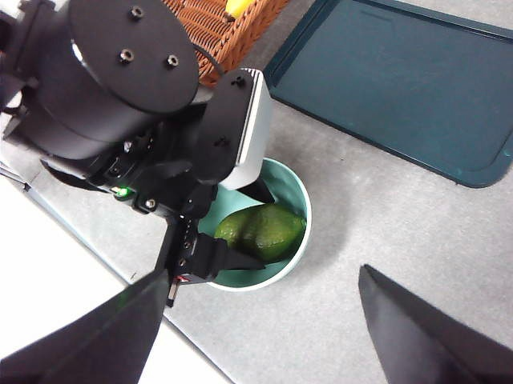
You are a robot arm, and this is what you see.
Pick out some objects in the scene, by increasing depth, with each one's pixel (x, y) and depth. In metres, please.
1. green avocado: [268, 233]; 0.302 m
2. mint green bowl: [287, 189]; 0.333 m
3. dark teal tray: [430, 89]; 0.358 m
4. brown wicker basket: [205, 22]; 0.482 m

